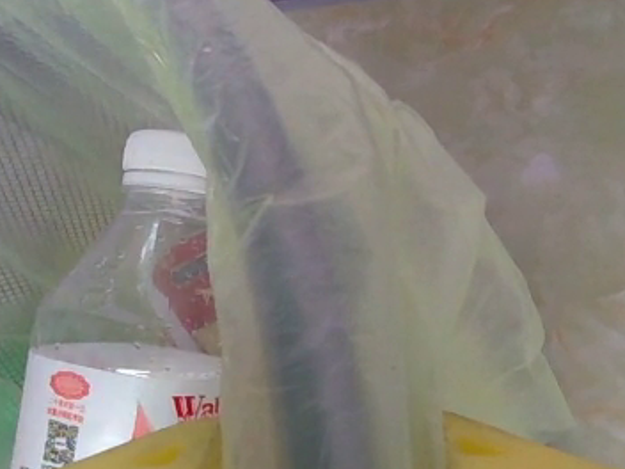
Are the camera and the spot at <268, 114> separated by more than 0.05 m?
Yes.
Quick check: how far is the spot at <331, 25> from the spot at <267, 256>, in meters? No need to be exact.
It's about 0.38 m.
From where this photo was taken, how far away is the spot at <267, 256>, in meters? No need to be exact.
About 0.08 m from the camera.
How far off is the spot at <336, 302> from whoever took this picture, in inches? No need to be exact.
The depth is 3 in.
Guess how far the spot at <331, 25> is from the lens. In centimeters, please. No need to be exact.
Roughly 43 cm.
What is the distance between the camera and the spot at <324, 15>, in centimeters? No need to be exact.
About 43 cm from the camera.
